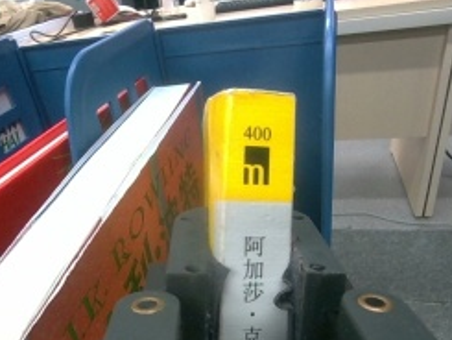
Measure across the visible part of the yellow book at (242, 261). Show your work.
Physical size ≈ 1.5 cm
Edges: (218, 261), (288, 261)
Apparent size = 288 - 218 = 70 px
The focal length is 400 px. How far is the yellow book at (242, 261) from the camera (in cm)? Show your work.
Distance from the camera = focal length · physical size / apparent size = 400 · 1.5 / 70 = 8.6 cm
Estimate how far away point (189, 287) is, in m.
0.078
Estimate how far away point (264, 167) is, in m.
0.083
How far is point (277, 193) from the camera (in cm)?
8.4
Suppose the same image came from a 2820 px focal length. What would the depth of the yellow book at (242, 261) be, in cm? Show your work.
Distance from the camera = focal length · physical size / apparent size = 2820 · 1.5 / 70 = 60.4 cm
